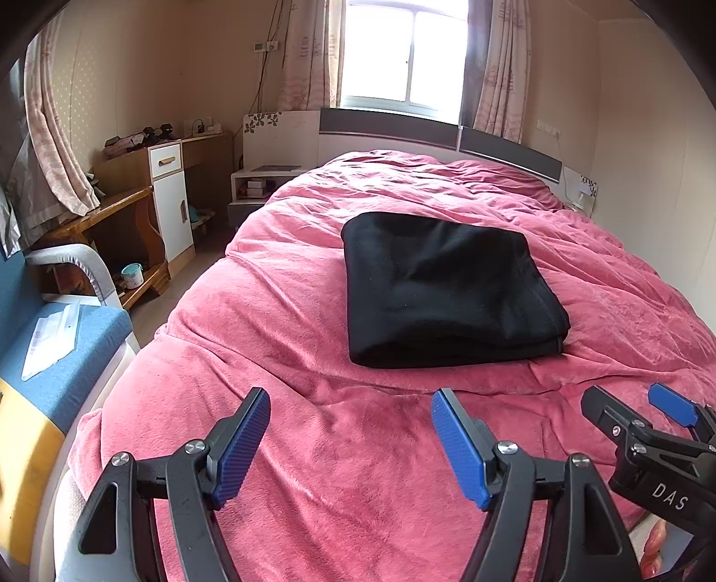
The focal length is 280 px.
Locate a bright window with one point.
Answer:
(407, 52)

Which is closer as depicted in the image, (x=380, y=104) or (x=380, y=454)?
(x=380, y=454)

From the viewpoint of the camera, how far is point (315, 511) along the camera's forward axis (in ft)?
0.533

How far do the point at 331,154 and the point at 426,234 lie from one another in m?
1.608

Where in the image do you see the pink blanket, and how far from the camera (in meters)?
(275, 315), 0.316 meters

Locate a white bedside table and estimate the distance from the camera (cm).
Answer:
(262, 179), 166.1 cm

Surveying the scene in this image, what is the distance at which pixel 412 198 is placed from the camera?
693 millimetres

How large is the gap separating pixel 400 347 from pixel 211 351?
20.7 cm

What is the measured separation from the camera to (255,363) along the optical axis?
0.924 ft

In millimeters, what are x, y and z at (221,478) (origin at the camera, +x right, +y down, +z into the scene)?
(-38, 51, 58)

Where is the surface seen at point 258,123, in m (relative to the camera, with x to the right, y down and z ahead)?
(-0.674, -1.174, 1.597)

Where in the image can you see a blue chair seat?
[76, 356]

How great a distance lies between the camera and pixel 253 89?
1535 millimetres

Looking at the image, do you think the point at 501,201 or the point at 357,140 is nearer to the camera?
the point at 501,201

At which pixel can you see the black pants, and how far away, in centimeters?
(447,288), 32.1 centimeters

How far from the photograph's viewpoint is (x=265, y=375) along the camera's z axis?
0.876 feet

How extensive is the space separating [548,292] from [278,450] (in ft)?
1.251

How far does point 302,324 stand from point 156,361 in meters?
0.178

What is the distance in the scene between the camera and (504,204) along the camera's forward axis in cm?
90.8

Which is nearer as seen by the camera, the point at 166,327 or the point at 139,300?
the point at 166,327

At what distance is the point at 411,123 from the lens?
161.0 cm

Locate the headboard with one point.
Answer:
(389, 127)

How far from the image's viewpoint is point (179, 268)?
1.348 metres
